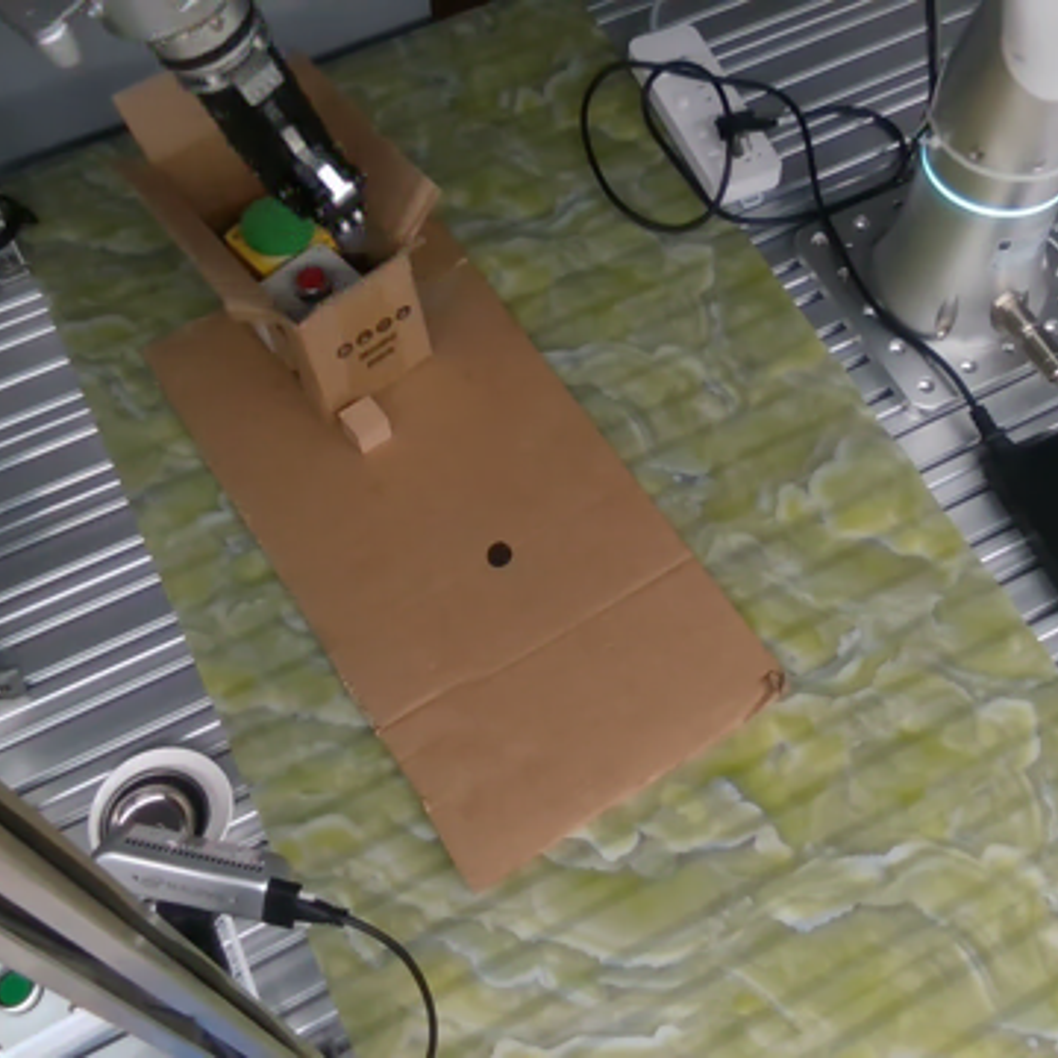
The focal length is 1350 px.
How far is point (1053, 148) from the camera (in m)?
1.014
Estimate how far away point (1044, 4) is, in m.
0.885
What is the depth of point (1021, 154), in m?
1.016
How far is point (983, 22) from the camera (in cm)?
95.8
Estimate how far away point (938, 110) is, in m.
1.049
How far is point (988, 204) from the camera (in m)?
1.069
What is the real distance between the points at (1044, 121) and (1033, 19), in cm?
10.5
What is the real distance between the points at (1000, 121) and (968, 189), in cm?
7.6
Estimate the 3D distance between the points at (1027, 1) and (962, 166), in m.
0.176
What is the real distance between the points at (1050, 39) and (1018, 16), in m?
0.031
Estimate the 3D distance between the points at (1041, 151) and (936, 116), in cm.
9.1
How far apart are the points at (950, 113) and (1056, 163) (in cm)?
8.9
